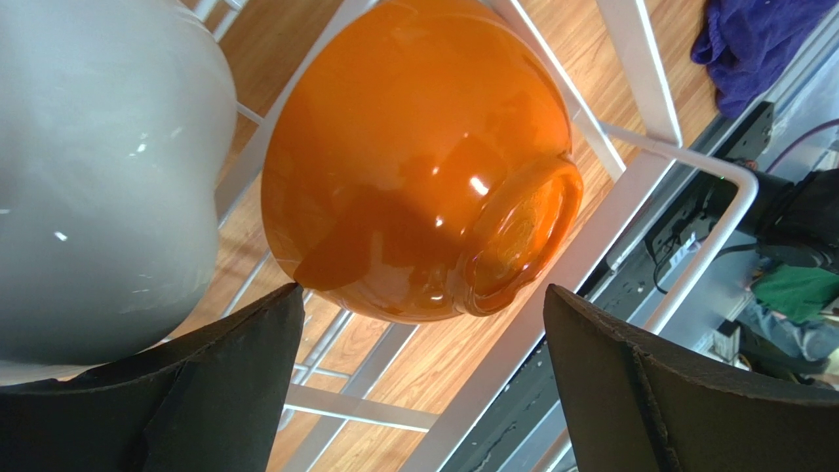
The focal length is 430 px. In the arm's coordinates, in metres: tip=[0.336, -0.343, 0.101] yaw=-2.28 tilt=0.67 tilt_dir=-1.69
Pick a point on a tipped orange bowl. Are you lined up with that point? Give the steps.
Tipped orange bowl: pixel (413, 147)
Going straight down, the gripper lands at: (322, 199)
Gap right in the image ≈ -0.013 m (measured parallel to the ground, though from here the point appears right of the landing spot)
Gap up in the image ≈ 0.059 m
Image right, in the arm's axes = (cos(yaw), sin(yaw)) = (cos(-2.28), sin(-2.28)) = (-0.651, -0.759)
Image up, in the arm's axes = (-sin(yaw), cos(yaw)) = (0.759, -0.651)
Move = gap right × image right + gap up × image up = -0.013 × (-0.651, -0.759) + 0.059 × (0.759, -0.651) = (0.053, -0.029) m
Goal = tip + move = (0.336, -0.343) + (0.053, -0.029) = (0.389, -0.372) m
Length of the move = √(0.053² + (-0.029)²) = 0.060 m
Lined up (within 0.02 m)? 0.060 ≥ 0.02, so no
